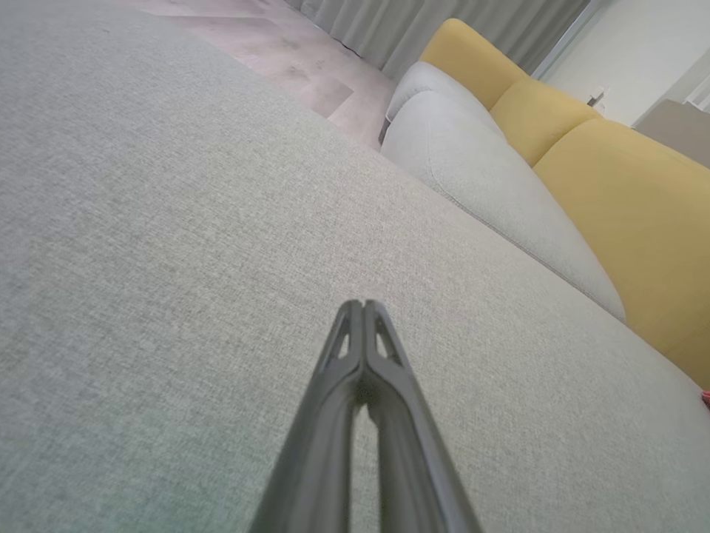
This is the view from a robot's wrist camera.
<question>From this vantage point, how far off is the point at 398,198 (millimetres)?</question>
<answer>around 331 mm</answer>
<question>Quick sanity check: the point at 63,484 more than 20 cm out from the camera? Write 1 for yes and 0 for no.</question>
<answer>0</answer>
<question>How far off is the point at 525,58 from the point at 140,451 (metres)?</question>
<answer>around 3.969 m</answer>
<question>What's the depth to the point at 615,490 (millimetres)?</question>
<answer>around 209 mm</answer>
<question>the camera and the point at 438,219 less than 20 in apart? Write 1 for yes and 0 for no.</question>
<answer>1</answer>
